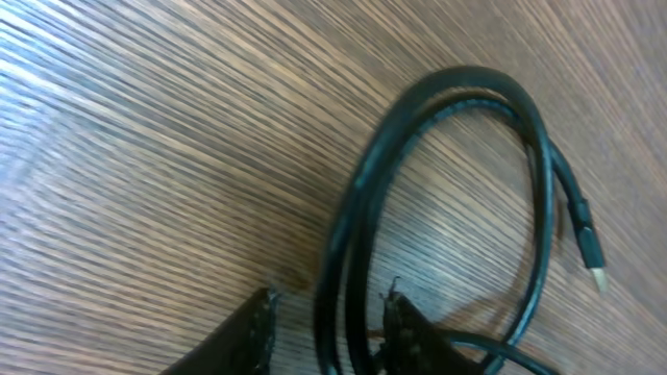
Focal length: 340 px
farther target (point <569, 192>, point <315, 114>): point <569, 192>
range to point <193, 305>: 0.094 m
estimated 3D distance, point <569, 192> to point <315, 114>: 0.122 m
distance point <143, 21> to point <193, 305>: 0.074 m
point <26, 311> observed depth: 0.079 m
